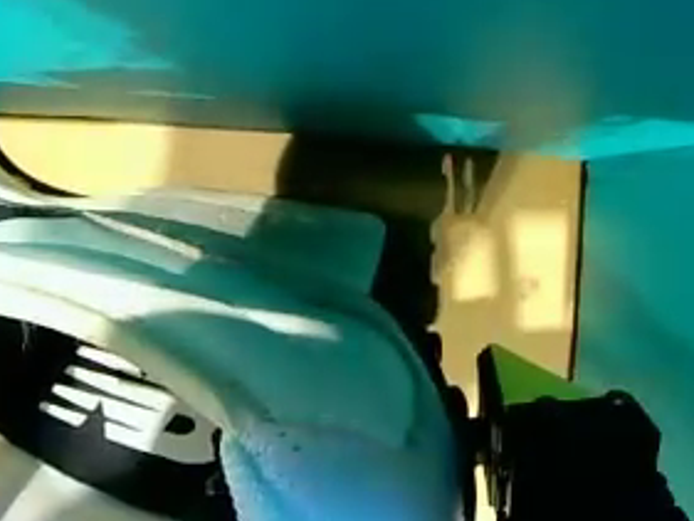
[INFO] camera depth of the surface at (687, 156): 92 mm
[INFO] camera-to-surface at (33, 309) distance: 80 mm
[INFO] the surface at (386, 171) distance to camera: 150 mm
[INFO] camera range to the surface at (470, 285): 154 mm
